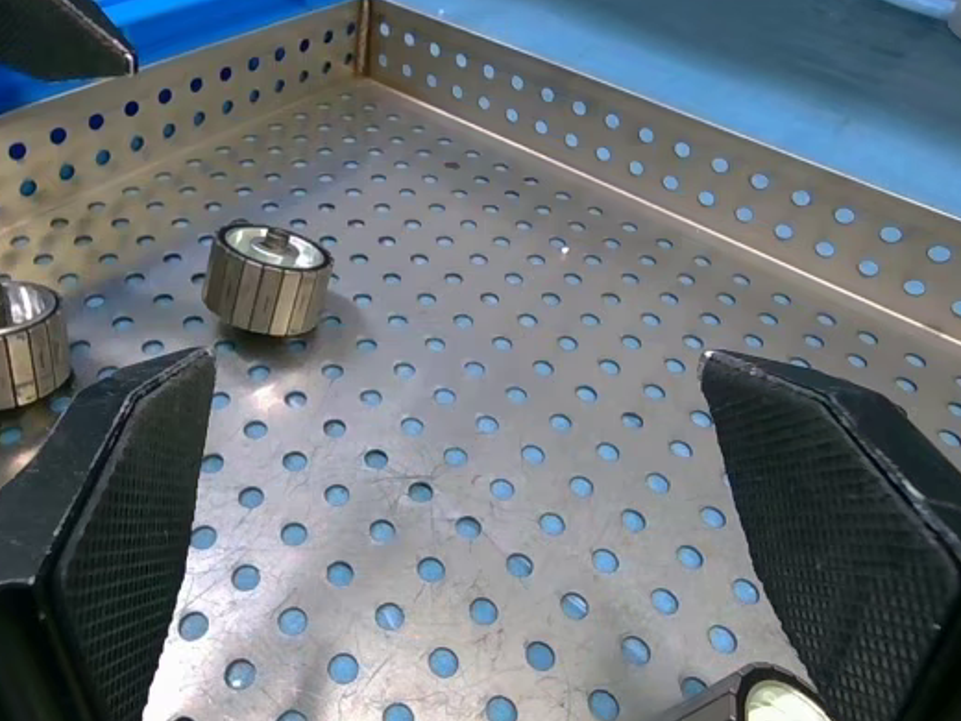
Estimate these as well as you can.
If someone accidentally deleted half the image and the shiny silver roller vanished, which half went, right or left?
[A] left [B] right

[A]

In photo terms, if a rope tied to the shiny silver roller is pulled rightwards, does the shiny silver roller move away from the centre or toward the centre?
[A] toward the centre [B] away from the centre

[A]

